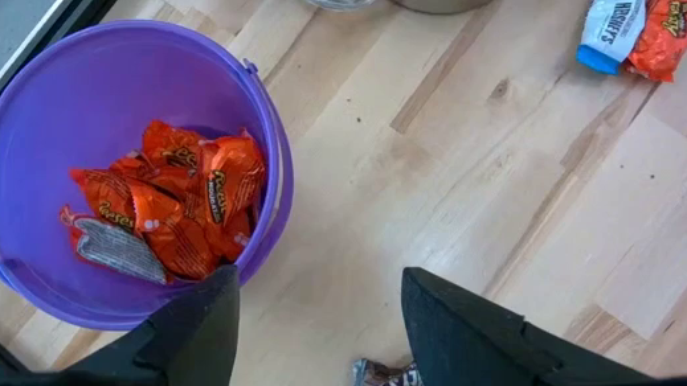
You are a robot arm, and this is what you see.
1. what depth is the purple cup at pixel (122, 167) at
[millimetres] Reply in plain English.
286 mm or so.
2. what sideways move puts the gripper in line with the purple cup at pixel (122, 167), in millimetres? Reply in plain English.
118 mm left to line up with the purple cup at pixel (122, 167).
